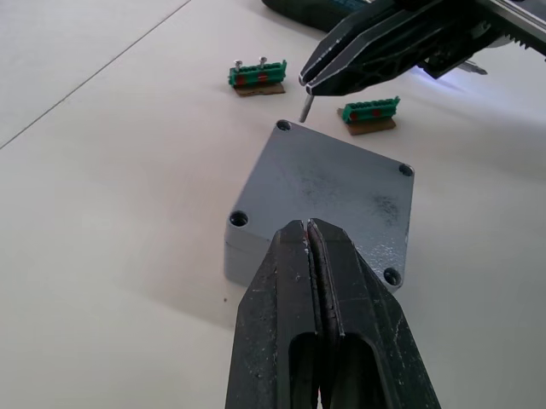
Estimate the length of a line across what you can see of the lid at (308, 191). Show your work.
Physical span ≈ 7.6 cm
Endpoints: (249, 176), (409, 219)
Span in pixels = √((409 − 249)² + (219 − 176)²) = 166 px
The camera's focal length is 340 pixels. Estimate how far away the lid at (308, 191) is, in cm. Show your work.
Depth = focal length × physical span ÷ span in pixels = 340 × 7.6 ÷ 166 = 15.6 cm
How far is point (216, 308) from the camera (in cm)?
16.8
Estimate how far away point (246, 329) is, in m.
0.059
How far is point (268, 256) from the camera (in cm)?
7.5
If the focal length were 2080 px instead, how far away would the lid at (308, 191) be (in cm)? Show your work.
Depth = focal length × physical span ÷ span in pixels = 2080 × 7.6 ÷ 166 = 95.2 cm
